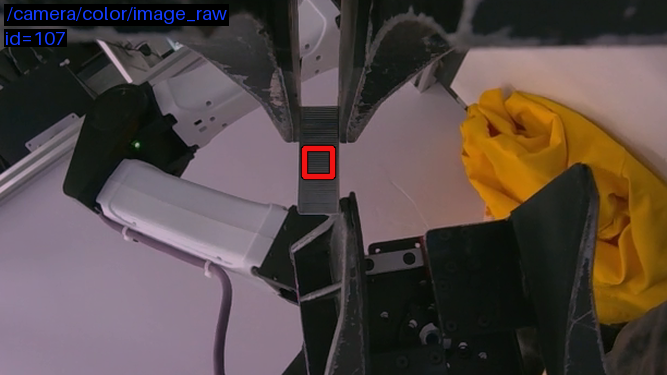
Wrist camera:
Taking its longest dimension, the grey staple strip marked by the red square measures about 3.2cm.
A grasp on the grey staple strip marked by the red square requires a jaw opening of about 1.2cm.
